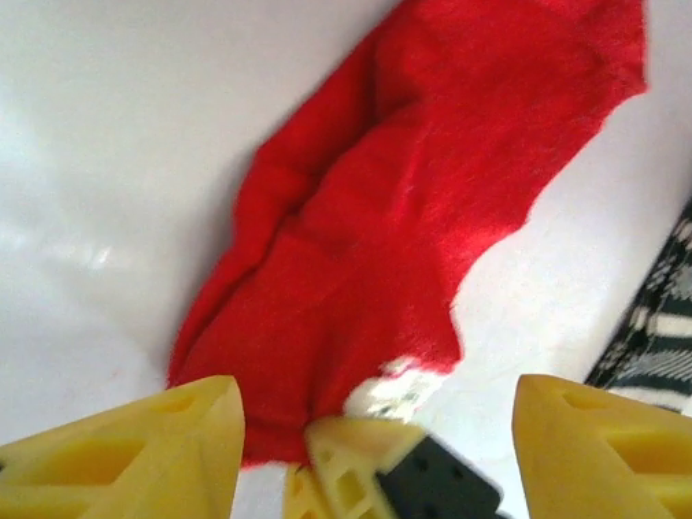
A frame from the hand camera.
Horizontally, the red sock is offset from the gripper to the right.
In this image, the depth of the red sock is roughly 0.168 m.
